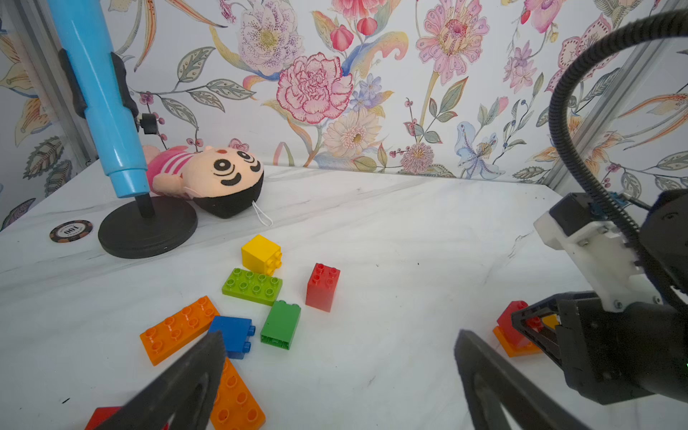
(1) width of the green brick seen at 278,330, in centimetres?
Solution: 3.2 cm
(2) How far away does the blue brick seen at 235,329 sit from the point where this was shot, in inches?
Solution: 9.5 in
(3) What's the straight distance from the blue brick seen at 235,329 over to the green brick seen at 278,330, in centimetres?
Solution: 4.2 cm
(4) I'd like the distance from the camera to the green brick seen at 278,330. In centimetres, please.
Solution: 24.7 cm
